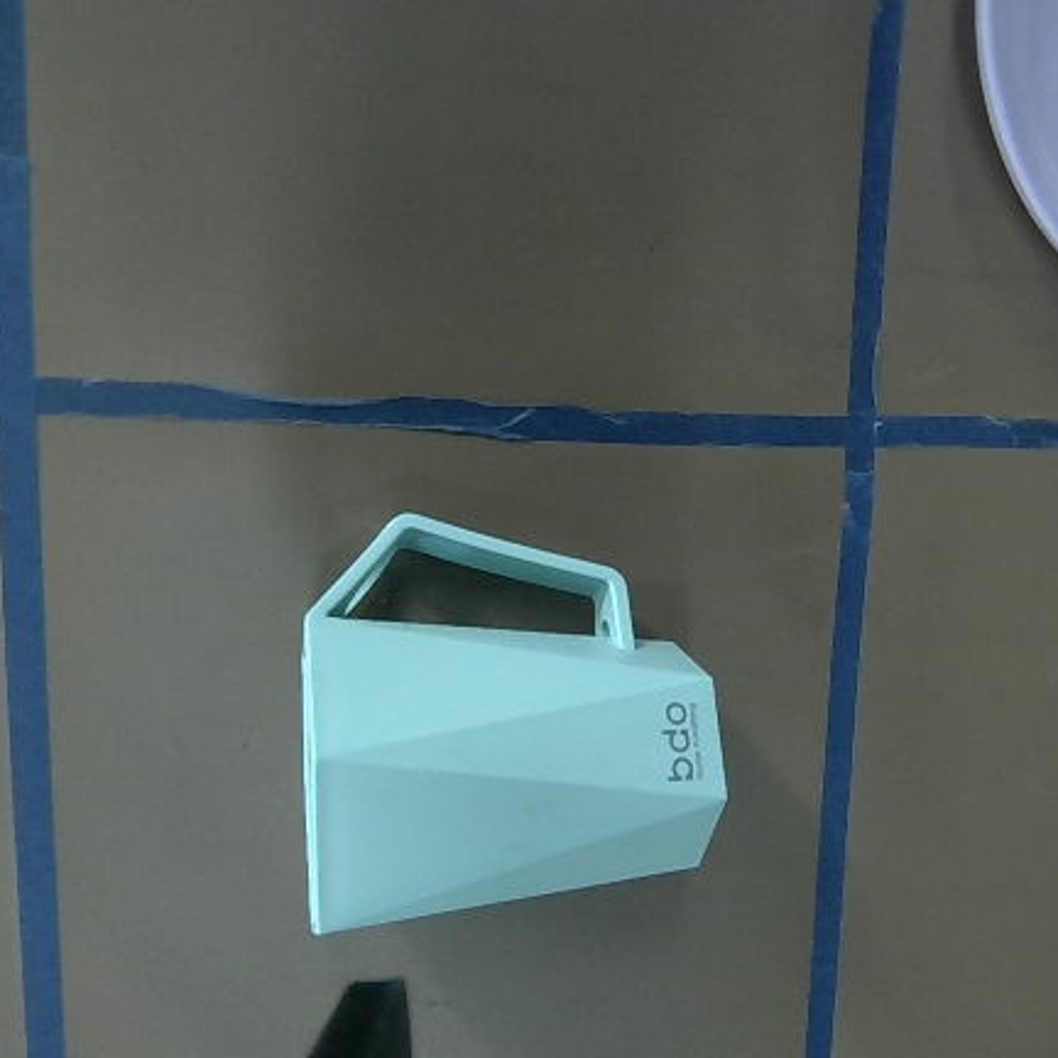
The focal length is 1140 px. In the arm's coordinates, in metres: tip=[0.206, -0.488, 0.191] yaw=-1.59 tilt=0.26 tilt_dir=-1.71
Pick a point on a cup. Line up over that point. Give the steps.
Cup: at (498, 770)
Spot straight below the gripper: (579, 751)
Gap right in the picture ≈ -0.020 m
Gap up in the picture ≈ -0.001 m
Picture right, in the arm's axes = (cos(yaw), sin(yaw)) = (cos(-1.59), sin(-1.59)) = (-0.019, -1.000)
Picture up, in the arm's axes = (-sin(yaw), cos(yaw)) = (1.000, -0.019)
Move = gap right * picture right + gap up * picture up = -0.020 * (-0.019, -1.000) + (-0.001) * (1.000, -0.019) = (-0.001, 0.020) m
New position = tip + move = (0.206, -0.488) + (-0.001, 0.020) = (0.205, -0.468) m
Length of the move = sqrt((-0.001)^2 + 0.020^2) = 0.02002 m
Lined up to begin with (within 0.02 m)? 0.02002 >= 0.02, so no
